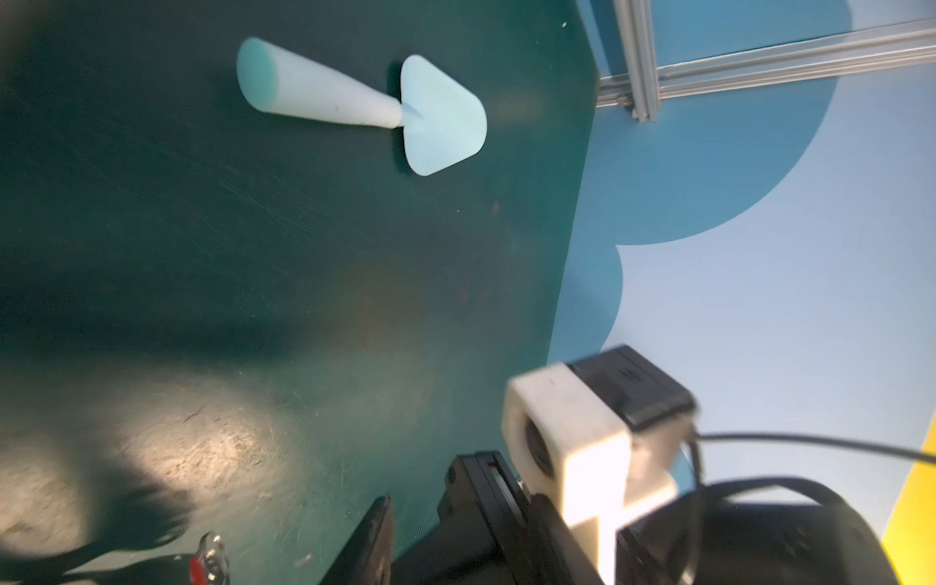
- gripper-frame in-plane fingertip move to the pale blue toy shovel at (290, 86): 7.4 cm left; 11.0 cm up
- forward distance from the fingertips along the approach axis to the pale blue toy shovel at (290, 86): 11.6 cm
